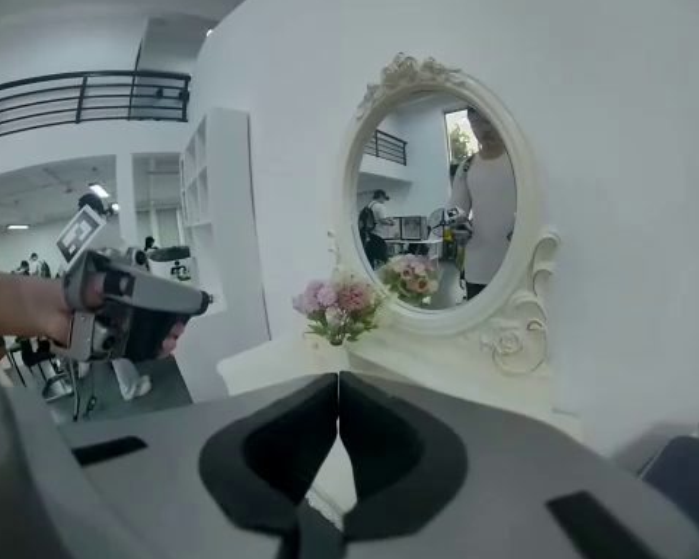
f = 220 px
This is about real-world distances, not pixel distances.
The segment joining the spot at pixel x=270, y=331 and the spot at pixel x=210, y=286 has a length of 681 mm.
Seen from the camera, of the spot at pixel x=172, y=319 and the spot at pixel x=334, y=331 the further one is the spot at pixel x=334, y=331.
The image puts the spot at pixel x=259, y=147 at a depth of 951 mm.
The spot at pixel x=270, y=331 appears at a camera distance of 1327 mm.
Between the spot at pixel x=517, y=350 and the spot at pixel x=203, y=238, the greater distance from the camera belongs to the spot at pixel x=203, y=238.
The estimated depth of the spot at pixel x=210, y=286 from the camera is 1540 mm.
